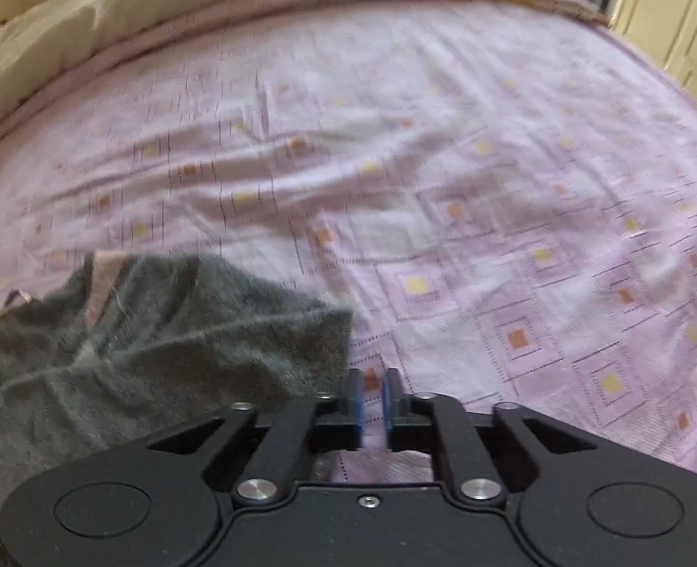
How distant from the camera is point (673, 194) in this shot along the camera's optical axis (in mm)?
215

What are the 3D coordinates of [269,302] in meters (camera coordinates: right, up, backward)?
(-0.038, -0.009, -0.181)

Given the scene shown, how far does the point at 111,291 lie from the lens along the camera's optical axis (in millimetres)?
199

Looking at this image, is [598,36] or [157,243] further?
[598,36]

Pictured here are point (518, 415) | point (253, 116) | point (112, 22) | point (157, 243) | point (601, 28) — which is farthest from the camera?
point (601, 28)

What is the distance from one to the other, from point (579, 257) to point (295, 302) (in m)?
0.162

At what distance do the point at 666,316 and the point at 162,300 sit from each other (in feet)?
0.958

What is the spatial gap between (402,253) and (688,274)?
0.198 meters

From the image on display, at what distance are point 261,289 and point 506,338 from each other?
123 mm

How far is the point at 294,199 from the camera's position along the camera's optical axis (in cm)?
22.3

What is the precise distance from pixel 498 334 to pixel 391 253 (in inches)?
2.77

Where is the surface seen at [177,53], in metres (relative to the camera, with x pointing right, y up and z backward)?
(-0.218, 0.285, -0.376)

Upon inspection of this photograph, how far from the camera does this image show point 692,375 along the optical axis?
14.8 centimetres

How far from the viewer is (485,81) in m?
0.285

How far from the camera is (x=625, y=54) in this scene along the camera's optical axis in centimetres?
36.3

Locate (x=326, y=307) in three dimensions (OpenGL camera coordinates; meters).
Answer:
(-0.011, -0.011, -0.179)

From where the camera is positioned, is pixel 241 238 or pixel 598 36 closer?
pixel 241 238

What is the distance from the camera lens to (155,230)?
0.225 metres

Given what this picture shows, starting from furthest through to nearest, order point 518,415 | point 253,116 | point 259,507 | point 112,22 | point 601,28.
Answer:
point 601,28
point 112,22
point 253,116
point 518,415
point 259,507

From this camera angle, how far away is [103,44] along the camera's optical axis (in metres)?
0.372

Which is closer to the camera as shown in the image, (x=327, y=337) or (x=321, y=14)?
(x=327, y=337)

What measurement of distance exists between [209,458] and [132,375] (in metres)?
0.135

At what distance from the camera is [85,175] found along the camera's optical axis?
26.8cm
